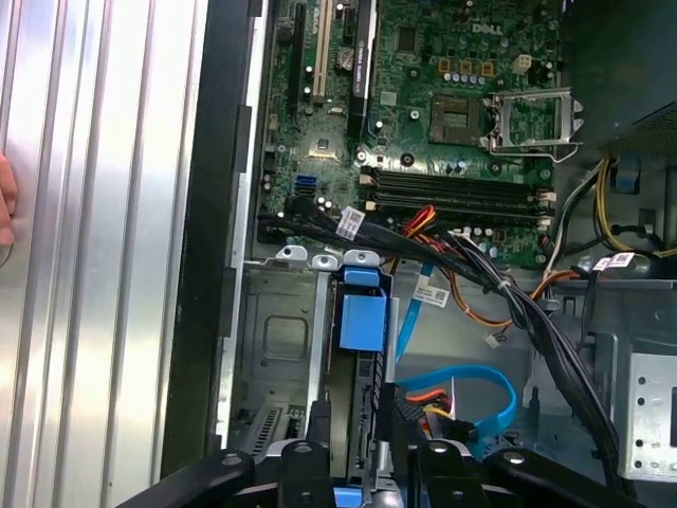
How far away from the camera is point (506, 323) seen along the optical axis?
336mm

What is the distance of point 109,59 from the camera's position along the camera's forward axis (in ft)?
1.201

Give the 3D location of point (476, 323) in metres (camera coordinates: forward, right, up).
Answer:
(0.361, 0.121, -0.056)

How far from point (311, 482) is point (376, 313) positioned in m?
0.116

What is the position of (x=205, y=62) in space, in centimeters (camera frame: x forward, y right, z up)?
(19.0, -5.9, 8.9)

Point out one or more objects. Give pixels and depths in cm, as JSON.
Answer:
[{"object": "motherboard", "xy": [444, 118], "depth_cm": 35.3}]

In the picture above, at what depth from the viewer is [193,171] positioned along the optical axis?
0.616 feet

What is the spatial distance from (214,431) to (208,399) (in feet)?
0.053

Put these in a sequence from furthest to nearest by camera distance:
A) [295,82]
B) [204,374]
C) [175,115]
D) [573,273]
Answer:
[175,115] > [295,82] > [573,273] > [204,374]

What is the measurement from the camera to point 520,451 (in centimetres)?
11.0

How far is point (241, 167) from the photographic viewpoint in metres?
0.194

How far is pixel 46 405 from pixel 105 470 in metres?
0.074

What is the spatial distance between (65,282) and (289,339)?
199 mm

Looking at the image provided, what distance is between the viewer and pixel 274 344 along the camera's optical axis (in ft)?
1.161

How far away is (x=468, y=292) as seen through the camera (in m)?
0.359

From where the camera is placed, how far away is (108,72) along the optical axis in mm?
366

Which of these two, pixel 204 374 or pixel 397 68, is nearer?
pixel 204 374

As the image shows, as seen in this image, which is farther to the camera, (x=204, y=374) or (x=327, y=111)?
(x=327, y=111)
